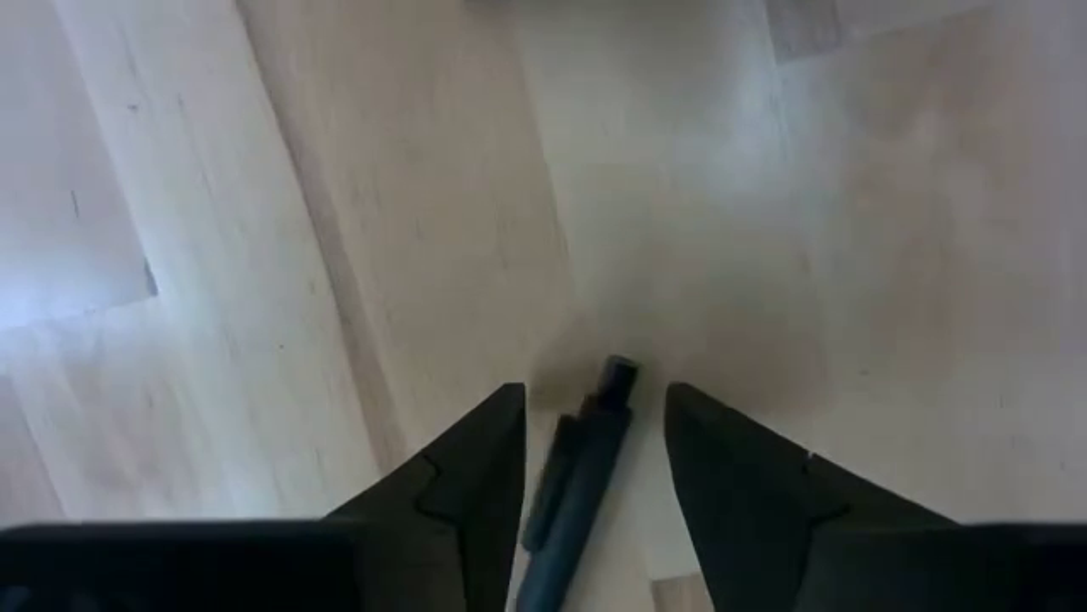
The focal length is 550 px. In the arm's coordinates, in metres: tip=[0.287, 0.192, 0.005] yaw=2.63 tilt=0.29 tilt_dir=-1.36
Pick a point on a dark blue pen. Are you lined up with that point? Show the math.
Dark blue pen: pixel (578, 468)
Going straight down, the gripper lands at: (599, 408)
Error right in the picture ≈ -0.002 m
Error up in the picture ≈ -0.008 m
Picture right, in the arm's axes = (cos(yaw), sin(yaw)) = (cos(2.63), sin(2.63)) = (-0.872, 0.490)
Picture up, in the arm's axes = (-sin(yaw), cos(yaw)) = (-0.490, -0.872)
Move = error right · picture right + error up · picture up = -0.002 · (-0.872, 0.490) + (-0.008) · (-0.490, -0.872) = (0.006, 0.006) m
Goal = tip + move = (0.287, 0.192) + (0.006, 0.006) = (0.293, 0.198) m
Distance to move = √(0.006² + 0.006²) = 0.008 m
Lined up (within 0.02 m)? 0.008 < 0.02, so yes
